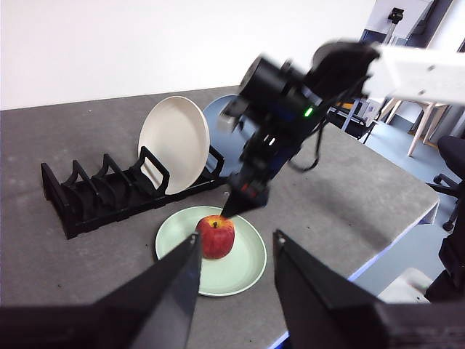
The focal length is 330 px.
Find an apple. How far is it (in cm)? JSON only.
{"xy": [217, 235], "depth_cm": 55.9}
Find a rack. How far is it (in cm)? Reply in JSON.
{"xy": [88, 203], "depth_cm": 61.1}
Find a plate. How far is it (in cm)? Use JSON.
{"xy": [243, 267], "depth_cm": 58.9}
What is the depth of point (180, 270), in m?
0.098
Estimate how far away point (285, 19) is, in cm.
120.5
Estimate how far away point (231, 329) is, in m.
0.505
